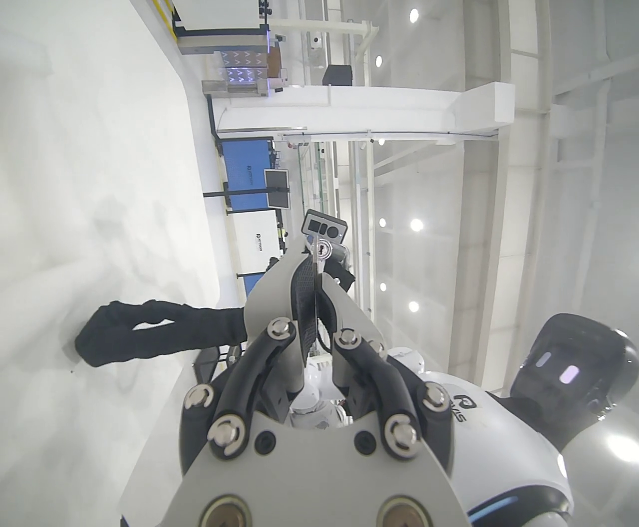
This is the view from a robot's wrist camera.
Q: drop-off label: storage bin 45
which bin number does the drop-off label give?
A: bin 45
Q: Pick the farther one: the point located at (315, 280) or the surface at (410, 26). Return JSON.
A: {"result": "surface at (410, 26)"}
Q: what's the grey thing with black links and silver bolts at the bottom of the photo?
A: a robot gripper
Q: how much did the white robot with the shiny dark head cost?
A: can't tell from the photo
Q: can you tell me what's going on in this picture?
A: it's a sideways view past a grey robot gripper into a bright, white indoor space, with a white robot with a dark, shiny head at the lower right and someone's dark-trousered legs on the left.
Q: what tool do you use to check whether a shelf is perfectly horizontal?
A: a spirit level
Q: If you measured straight from the point located at (315, 280) to the surface at (352, 46) with a ruler, what would you get? Report lengths in metres. Return JSON.
A: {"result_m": 5.88}
Q: Depth estimate for the surface at (157, 276), please. Report lengths in metres. Return JSON.
A: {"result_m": 0.37}
